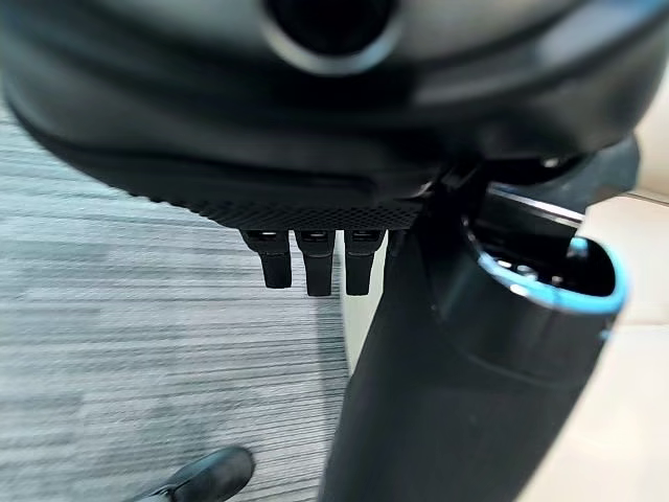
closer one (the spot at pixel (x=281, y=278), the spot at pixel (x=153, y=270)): spot at pixel (x=281, y=278)
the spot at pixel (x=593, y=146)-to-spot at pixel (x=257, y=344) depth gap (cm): 54
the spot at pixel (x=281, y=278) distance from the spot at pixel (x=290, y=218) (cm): 7
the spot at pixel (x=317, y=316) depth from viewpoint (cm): 65
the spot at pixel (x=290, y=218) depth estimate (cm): 9
